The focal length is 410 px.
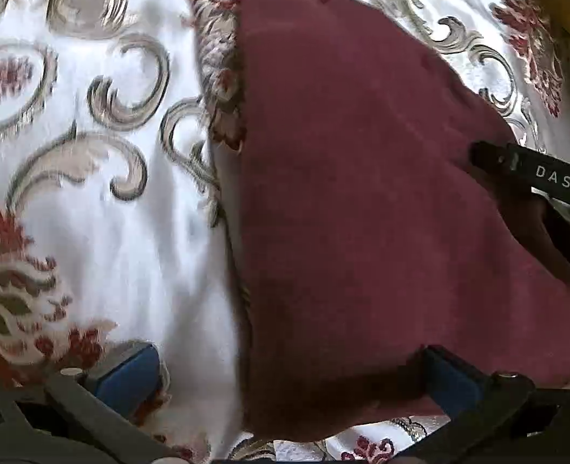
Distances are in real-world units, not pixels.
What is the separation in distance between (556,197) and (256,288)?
0.553ft

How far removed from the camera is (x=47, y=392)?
0.261ft

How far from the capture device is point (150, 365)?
0.13m

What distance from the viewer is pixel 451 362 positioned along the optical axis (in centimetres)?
11.8

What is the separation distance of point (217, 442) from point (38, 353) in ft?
0.25

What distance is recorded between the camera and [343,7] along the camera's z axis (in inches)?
10.65

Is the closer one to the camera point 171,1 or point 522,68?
point 171,1

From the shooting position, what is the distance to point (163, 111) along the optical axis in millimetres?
206

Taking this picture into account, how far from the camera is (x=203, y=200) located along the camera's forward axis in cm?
19.3

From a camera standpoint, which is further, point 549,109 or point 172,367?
point 549,109

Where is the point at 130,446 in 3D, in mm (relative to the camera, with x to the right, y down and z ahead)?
(-29, 39, 63)

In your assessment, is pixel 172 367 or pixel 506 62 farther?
pixel 506 62

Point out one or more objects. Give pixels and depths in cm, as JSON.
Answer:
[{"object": "maroon garment", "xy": [371, 205], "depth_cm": 17.2}, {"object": "white floral bedspread", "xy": [14, 123], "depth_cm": 16.3}]

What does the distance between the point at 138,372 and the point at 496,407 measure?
10.3 cm

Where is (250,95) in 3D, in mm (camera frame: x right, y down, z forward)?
(-17, -66, 189)

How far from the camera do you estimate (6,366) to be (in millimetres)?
122

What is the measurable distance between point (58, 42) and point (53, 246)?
131 millimetres

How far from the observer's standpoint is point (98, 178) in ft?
0.58
